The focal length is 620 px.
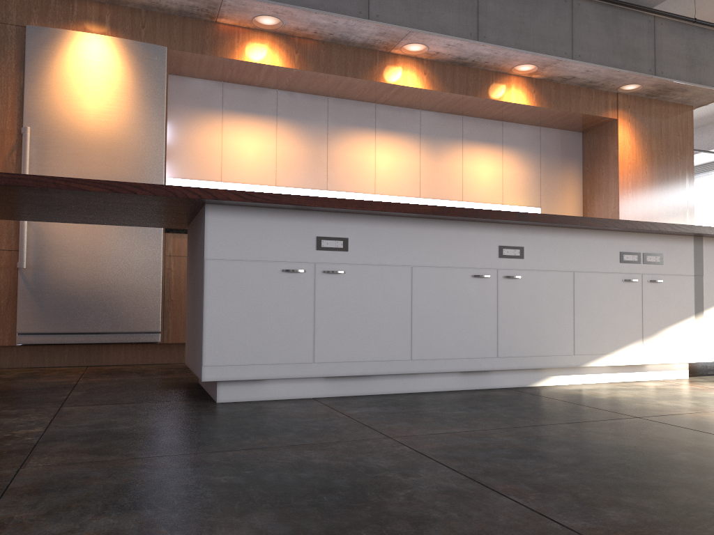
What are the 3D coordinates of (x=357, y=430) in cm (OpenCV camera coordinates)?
(-9, 54, 224)

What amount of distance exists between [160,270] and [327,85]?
224 cm

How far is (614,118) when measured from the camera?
6.48 meters

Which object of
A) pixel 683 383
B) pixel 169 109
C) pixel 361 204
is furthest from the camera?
pixel 169 109

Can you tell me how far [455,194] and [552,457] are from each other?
186 inches

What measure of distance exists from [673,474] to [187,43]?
4.60 meters

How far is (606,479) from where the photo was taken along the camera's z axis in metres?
1.61

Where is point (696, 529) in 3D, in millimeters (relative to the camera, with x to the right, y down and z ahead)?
(635, 504, 1249)

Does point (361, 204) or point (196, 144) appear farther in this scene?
point (196, 144)

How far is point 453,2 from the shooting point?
5209mm

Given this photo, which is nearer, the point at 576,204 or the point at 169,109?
the point at 169,109

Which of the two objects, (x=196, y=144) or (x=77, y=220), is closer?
(x=77, y=220)

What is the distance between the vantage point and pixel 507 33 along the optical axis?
540 centimetres

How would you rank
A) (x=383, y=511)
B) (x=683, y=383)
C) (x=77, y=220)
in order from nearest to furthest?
(x=383, y=511)
(x=77, y=220)
(x=683, y=383)

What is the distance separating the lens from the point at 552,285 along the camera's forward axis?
3515 mm

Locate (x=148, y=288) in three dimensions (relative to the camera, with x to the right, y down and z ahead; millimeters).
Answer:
(-1761, 53, 4625)

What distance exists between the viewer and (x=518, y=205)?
6.62 meters

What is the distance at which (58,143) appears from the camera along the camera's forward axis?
14.5 ft

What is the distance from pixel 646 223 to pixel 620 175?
10.1 ft

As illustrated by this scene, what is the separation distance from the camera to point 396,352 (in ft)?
10.3

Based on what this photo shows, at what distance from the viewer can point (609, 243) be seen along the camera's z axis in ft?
12.1

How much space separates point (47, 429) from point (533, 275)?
2467 mm

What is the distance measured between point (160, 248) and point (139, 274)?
0.81 feet
